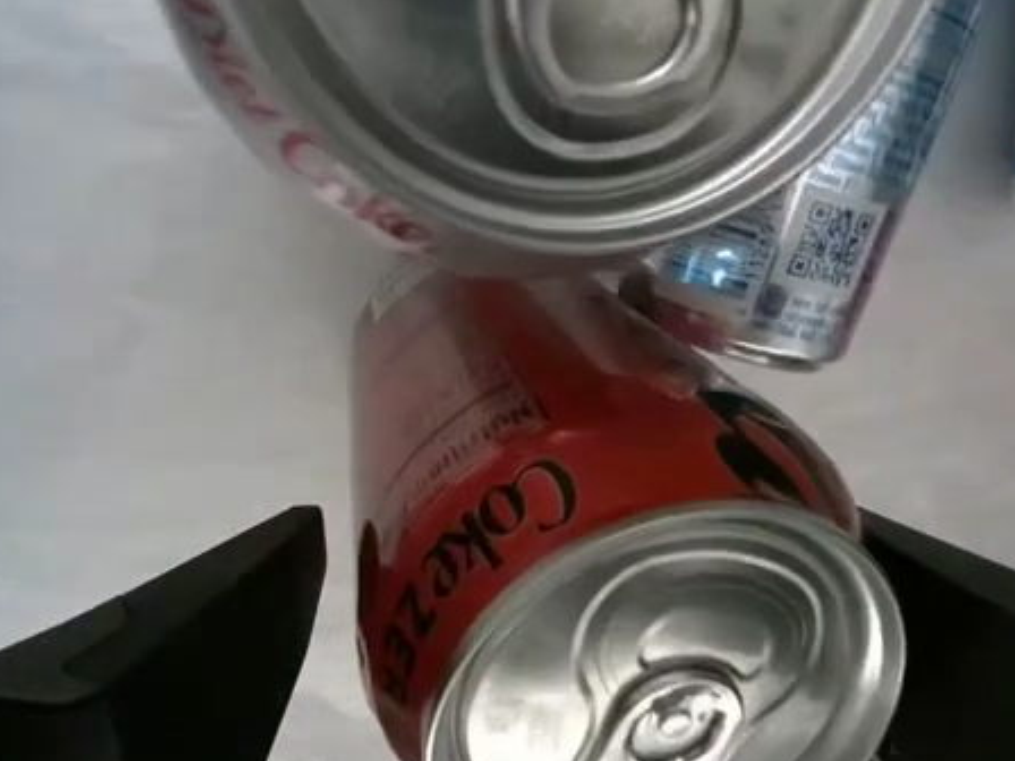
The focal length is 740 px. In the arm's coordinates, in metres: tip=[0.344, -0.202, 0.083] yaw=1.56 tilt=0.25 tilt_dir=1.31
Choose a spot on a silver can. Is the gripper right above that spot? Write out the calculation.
Silver can: pixel (680, 669)
Where the gripper would land: (565, 536)
Gap right in the picture ~ 0.000 m
Gap up in the picture ~ 0.008 m (measured parallel to the ground, though from here the point appears below the landing spot)
Picture right, in the arm's axes = (cos(yaw), sin(yaw)) = (cos(1.56), sin(1.56)) = (0.011, 1.000)
Picture up, in the arm's axes = (-sin(yaw), cos(yaw)) = (-1.000, 0.011)
Move = gap right * picture right + gap up * picture up = 0.000 * (0.011, 1.000) + 0.008 * (-1.000, 0.011) = (-0.008, 0.000) m
Target = tip + move = (0.344, -0.202) + (-0.008, 0.000) = (0.336, -0.202) m
Distance to move = sqrt((-0.008)**2 + 0.000**2) = 0.008 m
Lined up (within 0.02 m)? 0.008 < 0.02, so yes
